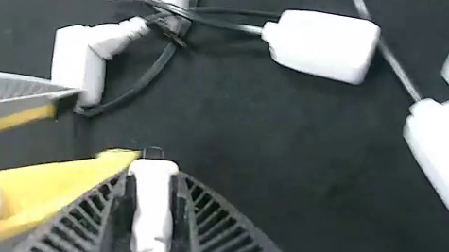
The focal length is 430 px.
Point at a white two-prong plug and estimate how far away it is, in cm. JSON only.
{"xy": [149, 216], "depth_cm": 11.8}
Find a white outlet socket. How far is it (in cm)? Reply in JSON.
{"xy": [322, 44], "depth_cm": 22.6}
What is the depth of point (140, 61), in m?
0.289
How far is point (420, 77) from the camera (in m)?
0.217
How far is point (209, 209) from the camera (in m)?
0.109
